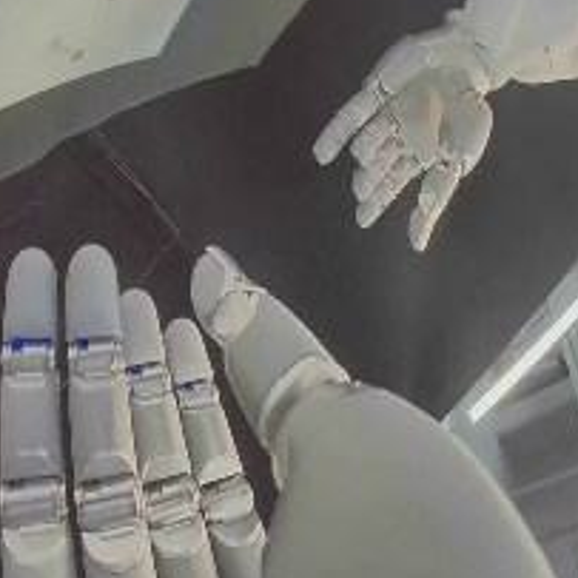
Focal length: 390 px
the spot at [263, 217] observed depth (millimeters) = 1107
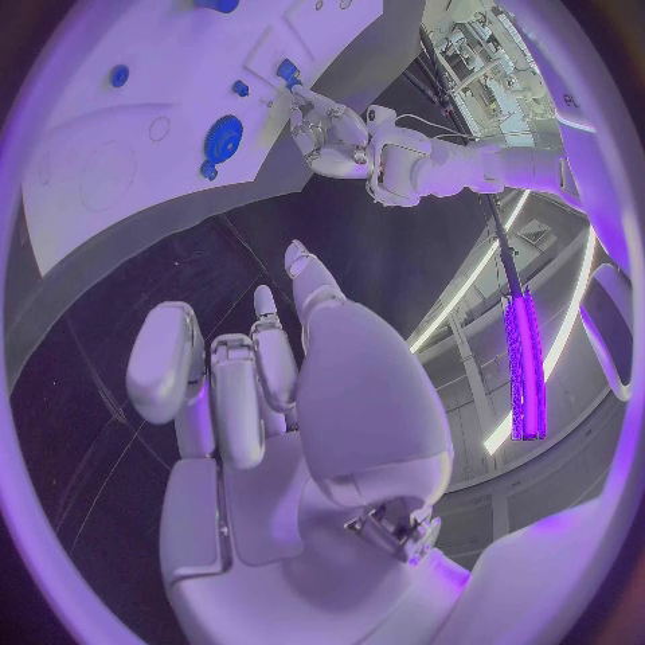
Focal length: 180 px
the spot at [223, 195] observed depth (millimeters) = 315
